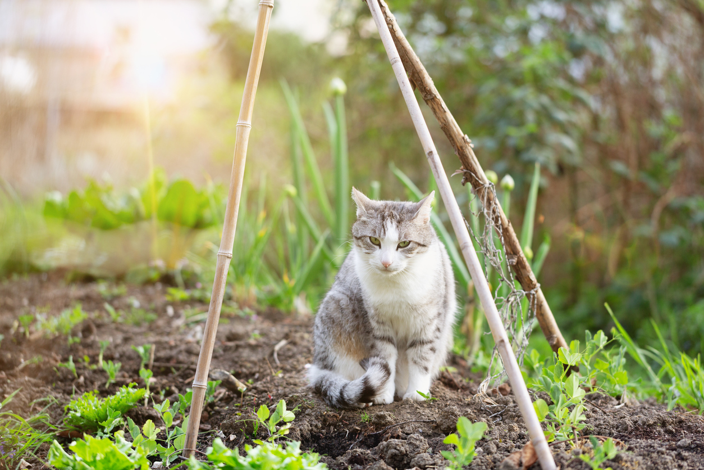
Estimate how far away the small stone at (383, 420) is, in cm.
141.4
